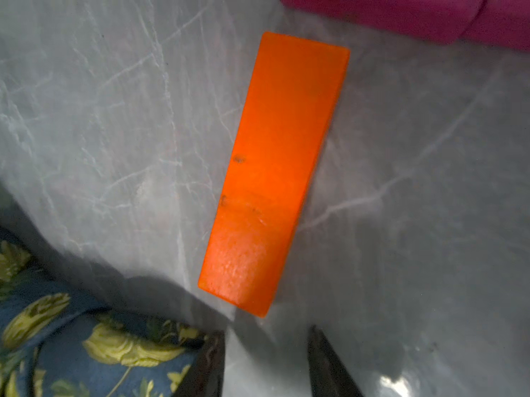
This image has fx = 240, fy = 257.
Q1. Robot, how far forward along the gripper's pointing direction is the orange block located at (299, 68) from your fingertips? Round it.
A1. about 0.02 metres

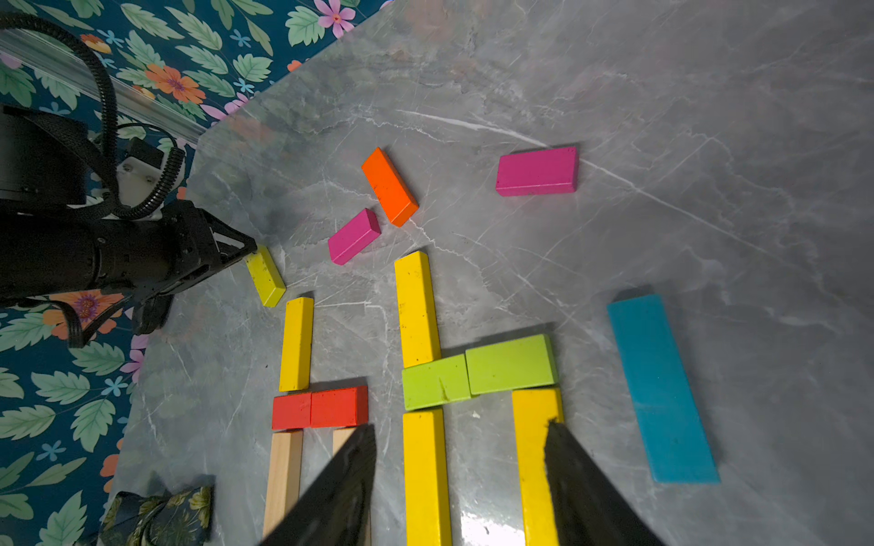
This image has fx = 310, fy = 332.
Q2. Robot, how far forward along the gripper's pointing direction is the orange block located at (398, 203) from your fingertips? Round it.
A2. about 0.23 metres

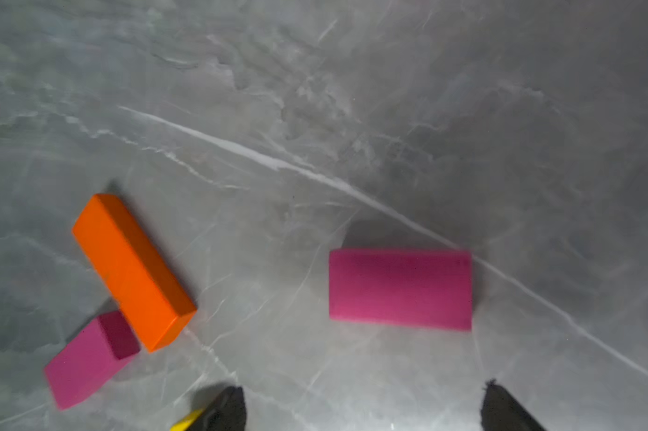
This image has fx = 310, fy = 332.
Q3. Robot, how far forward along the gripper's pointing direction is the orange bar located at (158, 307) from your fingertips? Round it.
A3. about 0.07 metres

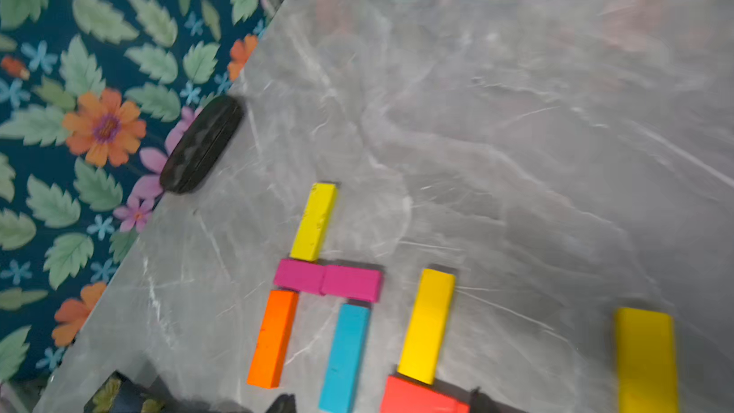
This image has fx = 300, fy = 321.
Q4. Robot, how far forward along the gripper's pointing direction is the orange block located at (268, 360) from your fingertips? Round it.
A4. about 0.16 metres

